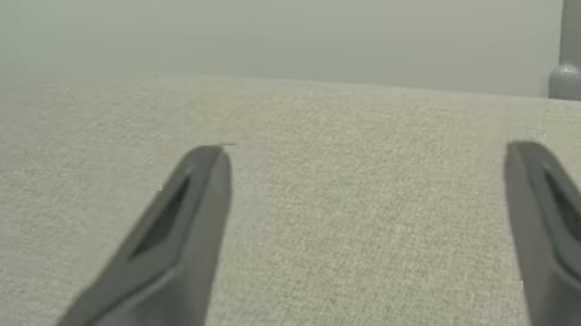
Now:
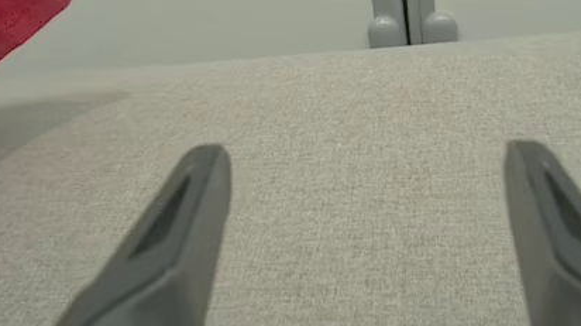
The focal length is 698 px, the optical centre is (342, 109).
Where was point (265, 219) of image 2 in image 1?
[512, 263]
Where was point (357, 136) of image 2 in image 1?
out of view
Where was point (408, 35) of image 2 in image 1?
out of view
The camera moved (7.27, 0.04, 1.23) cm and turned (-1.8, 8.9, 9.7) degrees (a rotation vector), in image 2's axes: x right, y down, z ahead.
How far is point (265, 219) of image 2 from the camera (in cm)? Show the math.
Match in image 1: (512, 263)
Lens distortion: small
With the camera's turn undone = (512, 263) rotated by (1.8, -8.9, -9.7) degrees = (421, 216)
Parallax in x = 421 − 265 = 156 px
Pixels from centre = 421 − 342 = 79 px
Depth = (focal length × move right − pixels from centre × move ahead) / parallax = (698 × 7.27 − 79 × 1.23) / 156 = (5074.46 − 97.17) / 156 = 4977.29 / 156 = 31.9 cm
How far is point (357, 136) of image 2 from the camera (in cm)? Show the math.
Match in image 1: out of view, so can't triangulate
Depth ≈ 37.0 cm
